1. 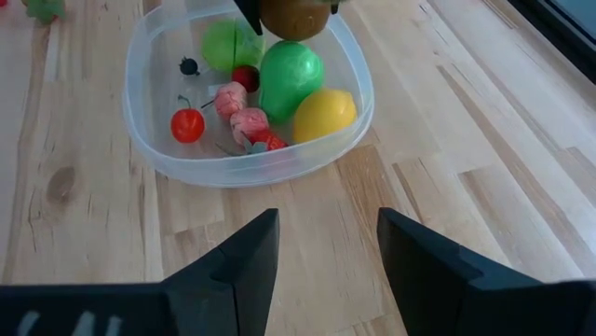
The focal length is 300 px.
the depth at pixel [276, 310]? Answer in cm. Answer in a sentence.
The z-distance from the camera to pixel [276, 310] is 18.3 cm.
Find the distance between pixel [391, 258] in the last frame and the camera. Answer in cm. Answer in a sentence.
The distance from the camera to pixel [391, 258] in the last frame is 9.3 cm.
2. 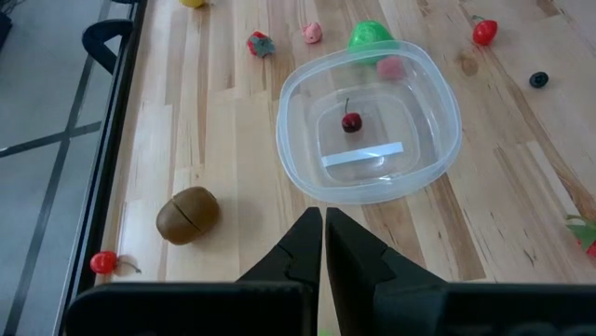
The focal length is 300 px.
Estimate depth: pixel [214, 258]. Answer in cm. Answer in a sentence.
The z-distance from the camera to pixel [214, 258] is 32.2 cm.
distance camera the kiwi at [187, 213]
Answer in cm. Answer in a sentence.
In this image, the depth of the kiwi at [187, 213] is roughly 29.8 cm.
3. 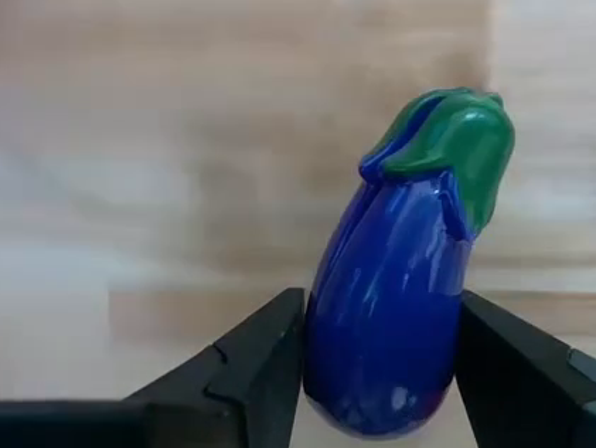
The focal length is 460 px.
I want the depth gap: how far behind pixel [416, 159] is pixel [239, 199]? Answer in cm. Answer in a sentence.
The depth gap between pixel [416, 159] and the farther pixel [239, 199] is 4.5 cm.
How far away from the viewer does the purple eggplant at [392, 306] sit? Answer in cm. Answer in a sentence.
The camera sees the purple eggplant at [392, 306] at a depth of 8.2 cm.
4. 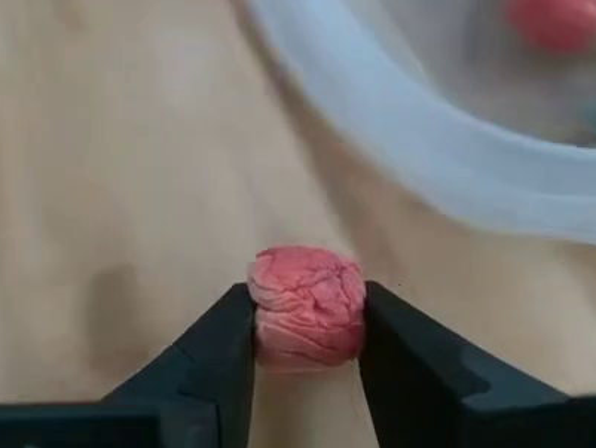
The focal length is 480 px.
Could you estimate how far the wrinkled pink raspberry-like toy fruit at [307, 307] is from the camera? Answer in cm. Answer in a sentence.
The z-distance from the camera to the wrinkled pink raspberry-like toy fruit at [307, 307] is 9.2 cm.
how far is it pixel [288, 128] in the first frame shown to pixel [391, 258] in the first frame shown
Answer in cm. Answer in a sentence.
A string stretched from pixel [288, 128] in the first frame shown to pixel [391, 258] in the first frame shown would measure 16.7 cm.
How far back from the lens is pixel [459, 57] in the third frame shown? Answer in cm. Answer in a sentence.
Pixel [459, 57] in the third frame shown is at a depth of 11.3 cm.
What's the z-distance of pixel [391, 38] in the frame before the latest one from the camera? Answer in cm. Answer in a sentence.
Pixel [391, 38] in the frame before the latest one appears at a camera distance of 11.4 cm.
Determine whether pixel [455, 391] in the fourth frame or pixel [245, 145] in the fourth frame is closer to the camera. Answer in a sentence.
Of pixel [245, 145] in the fourth frame and pixel [455, 391] in the fourth frame, the one nearer the lens is pixel [455, 391] in the fourth frame.
